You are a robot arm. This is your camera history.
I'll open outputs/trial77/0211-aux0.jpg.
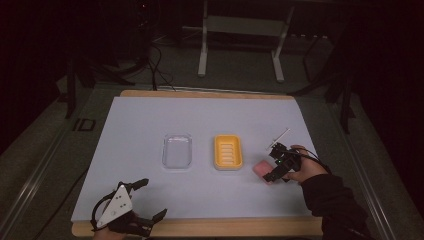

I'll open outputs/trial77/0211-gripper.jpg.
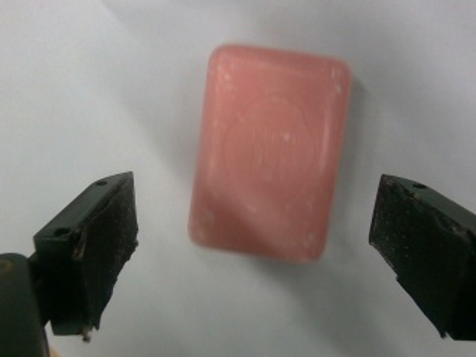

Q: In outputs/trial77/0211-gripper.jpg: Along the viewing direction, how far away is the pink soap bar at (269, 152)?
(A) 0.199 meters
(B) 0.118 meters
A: (B)
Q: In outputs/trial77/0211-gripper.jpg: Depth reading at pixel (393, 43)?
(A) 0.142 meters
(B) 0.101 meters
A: (A)
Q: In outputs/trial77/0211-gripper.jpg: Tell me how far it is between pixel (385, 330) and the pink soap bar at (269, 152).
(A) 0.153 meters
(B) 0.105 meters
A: (B)
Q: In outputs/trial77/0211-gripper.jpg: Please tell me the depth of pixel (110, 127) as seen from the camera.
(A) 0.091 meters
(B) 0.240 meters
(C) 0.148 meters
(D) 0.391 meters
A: (C)
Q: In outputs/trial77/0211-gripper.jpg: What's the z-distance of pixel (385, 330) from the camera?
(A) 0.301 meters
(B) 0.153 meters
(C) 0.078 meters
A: (B)
